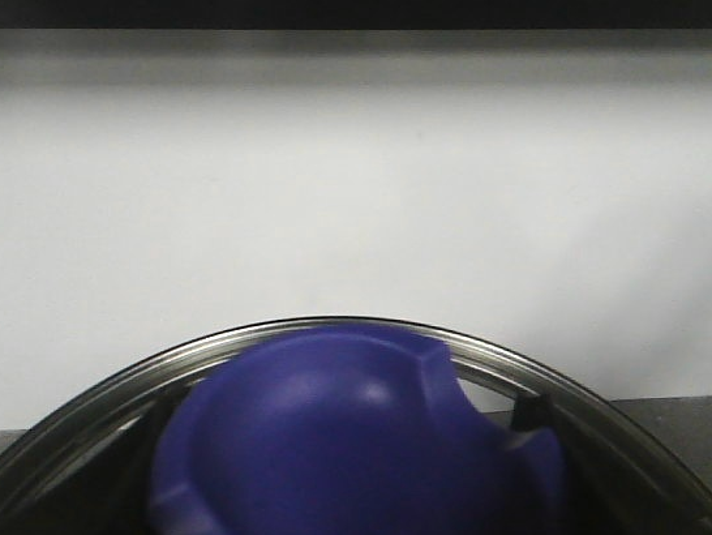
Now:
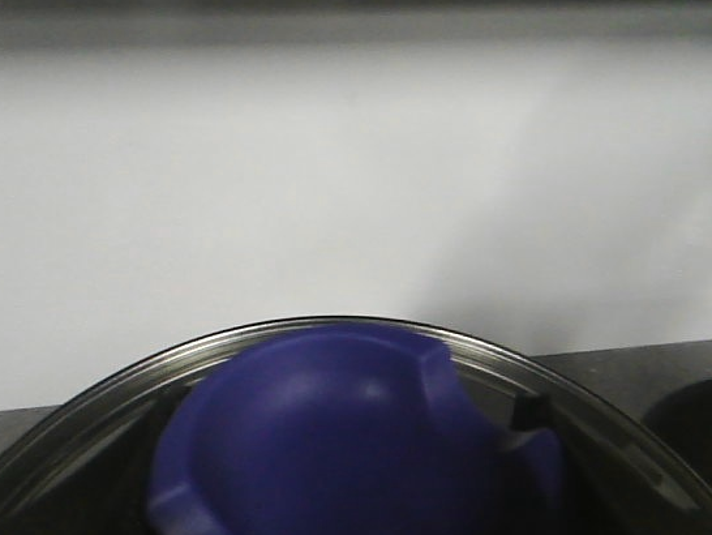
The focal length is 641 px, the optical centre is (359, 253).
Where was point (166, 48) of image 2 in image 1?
[245, 89]
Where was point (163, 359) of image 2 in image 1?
moved
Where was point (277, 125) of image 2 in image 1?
[347, 163]
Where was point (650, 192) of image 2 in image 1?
out of view
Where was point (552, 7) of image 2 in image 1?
[628, 50]
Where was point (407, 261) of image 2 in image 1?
[469, 299]
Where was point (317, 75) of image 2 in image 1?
[389, 114]
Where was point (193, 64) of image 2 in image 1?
[270, 103]
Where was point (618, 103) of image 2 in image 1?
[694, 147]
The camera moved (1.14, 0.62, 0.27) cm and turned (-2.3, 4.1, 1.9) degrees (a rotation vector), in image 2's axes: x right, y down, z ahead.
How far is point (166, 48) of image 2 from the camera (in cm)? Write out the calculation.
In image 1: (245, 89)
Lens distortion: small
With the camera's turn undone = (245, 89) rotated by (2.3, -4.1, -1.9) degrees = (189, 63)
Disparity in x = 189 - 166 = 23 px
Pixels from centre = 189 - 359 = -170 px
Depth = (focal length * move right - pixels from centre * move ahead) / disparity = (641 * 1.14 - (-170) * 0.27) / 23 = (730.74 - (-45.9)) / 23 = 776.64 / 23 = 33.8 cm
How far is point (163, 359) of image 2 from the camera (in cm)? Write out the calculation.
In image 1: it moved, so can't triangulate
Estimated depth ≈ 17.0 cm
